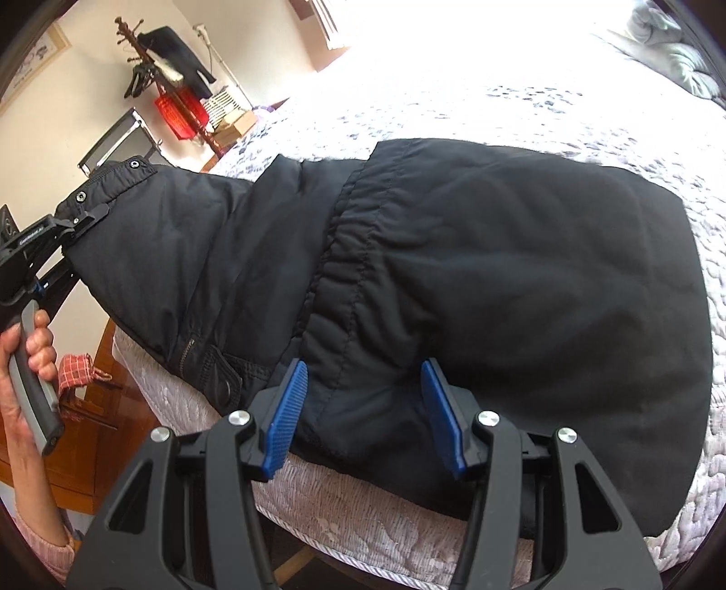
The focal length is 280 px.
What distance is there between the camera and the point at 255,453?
0.064 m

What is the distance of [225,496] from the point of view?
1.74 inches

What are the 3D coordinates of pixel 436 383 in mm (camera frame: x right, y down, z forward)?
(26, 31, 96)

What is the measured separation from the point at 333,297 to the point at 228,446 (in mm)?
100

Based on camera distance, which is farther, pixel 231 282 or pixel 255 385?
pixel 231 282

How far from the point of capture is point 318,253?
0.175 m

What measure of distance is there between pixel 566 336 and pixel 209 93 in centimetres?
218.7

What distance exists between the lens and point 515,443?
6.1 cm

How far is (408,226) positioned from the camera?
0.474 feet

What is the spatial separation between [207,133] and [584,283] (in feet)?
7.525

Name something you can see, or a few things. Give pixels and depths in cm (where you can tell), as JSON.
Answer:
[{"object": "red crate", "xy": [177, 114], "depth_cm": 131.5}, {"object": "quilted bed", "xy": [363, 513], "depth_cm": 12.7}, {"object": "coat rack", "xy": [159, 68]}]

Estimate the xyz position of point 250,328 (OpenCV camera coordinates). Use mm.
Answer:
(-76, 21, 174)

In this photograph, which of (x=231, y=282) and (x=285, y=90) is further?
(x=285, y=90)

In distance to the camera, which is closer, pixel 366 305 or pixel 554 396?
pixel 554 396

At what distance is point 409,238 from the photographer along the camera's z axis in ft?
0.465

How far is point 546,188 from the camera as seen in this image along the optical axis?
118 millimetres

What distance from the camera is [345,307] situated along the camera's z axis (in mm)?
145

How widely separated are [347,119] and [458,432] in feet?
1.543
